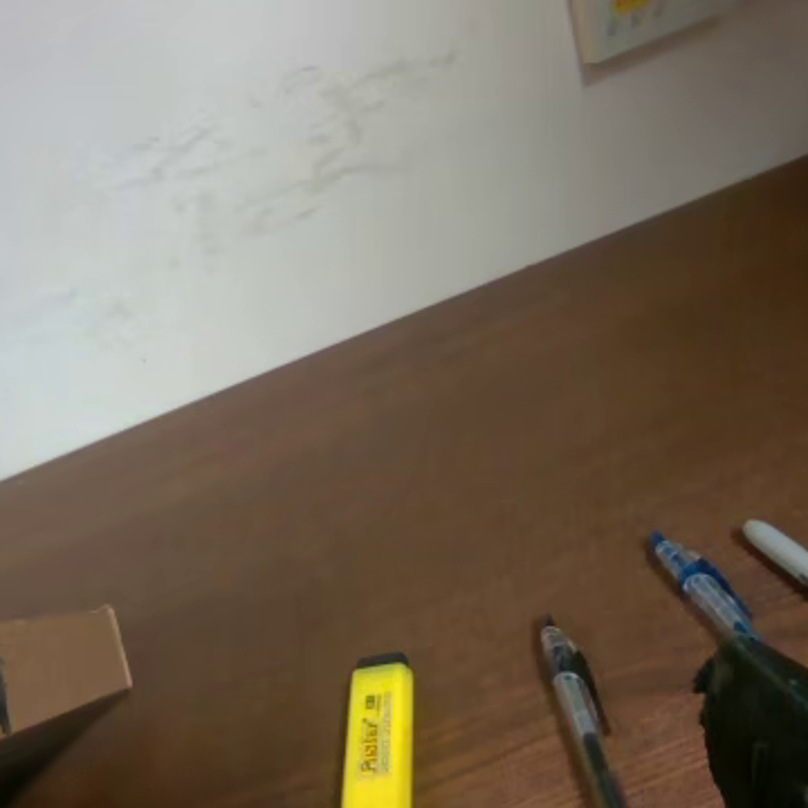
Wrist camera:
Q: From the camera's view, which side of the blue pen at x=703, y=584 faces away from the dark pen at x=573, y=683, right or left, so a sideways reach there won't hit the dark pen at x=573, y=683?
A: right
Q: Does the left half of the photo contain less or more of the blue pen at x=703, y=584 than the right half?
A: less
